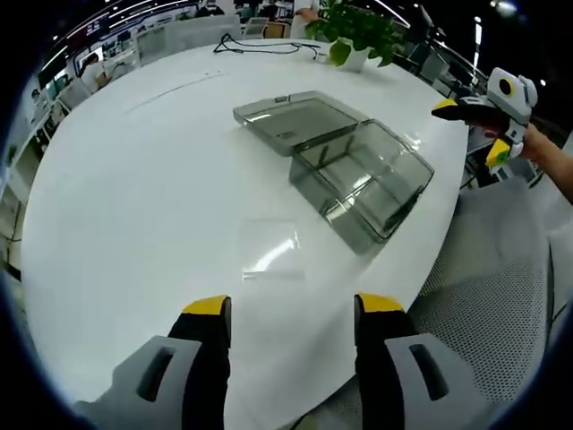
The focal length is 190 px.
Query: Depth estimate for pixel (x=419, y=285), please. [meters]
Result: Roughly 0.161 m from the viewpoint.
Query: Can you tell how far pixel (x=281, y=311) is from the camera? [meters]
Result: The camera is 0.137 m from pixel (x=281, y=311).
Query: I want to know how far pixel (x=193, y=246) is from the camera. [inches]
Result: Estimated at 6.0 in.
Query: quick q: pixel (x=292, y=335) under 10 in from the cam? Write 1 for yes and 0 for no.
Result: 1
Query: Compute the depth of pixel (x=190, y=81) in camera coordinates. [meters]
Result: Somewhere near 0.329 m.
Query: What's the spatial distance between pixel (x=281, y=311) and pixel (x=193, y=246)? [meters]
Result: It's about 0.094 m.
